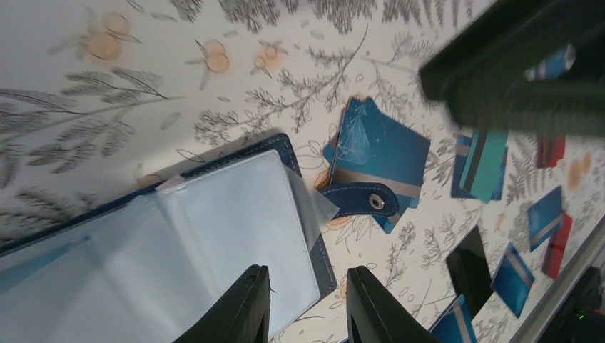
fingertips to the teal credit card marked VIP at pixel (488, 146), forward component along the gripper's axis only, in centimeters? 19.6 cm
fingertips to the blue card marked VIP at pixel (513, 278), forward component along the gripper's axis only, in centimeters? 18.3 cm
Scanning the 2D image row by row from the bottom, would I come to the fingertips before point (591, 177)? Yes
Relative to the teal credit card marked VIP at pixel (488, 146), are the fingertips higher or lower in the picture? Lower
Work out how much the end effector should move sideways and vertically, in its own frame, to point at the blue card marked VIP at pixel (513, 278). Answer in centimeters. Right by 22.3 cm, then down by 17.4 cm
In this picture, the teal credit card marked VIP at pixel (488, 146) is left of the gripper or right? Right
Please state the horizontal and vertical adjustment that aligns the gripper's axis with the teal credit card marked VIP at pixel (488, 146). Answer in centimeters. Right by 16.5 cm, then down by 2.7 cm
